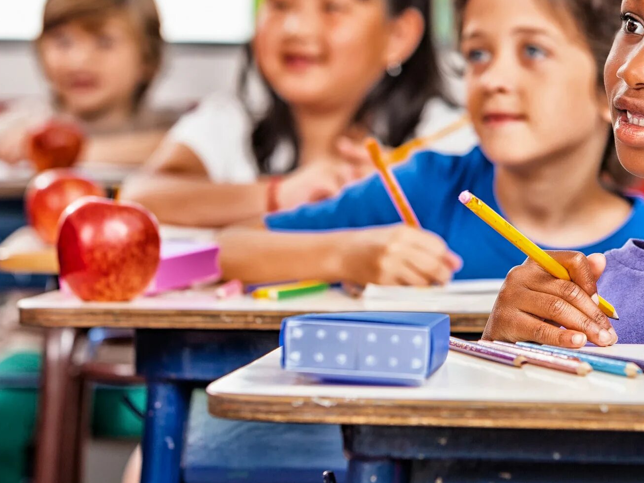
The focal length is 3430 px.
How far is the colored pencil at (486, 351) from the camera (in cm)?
186.4
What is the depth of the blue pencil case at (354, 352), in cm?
178.1
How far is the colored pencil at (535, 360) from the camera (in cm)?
182.8
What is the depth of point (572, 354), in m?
1.82
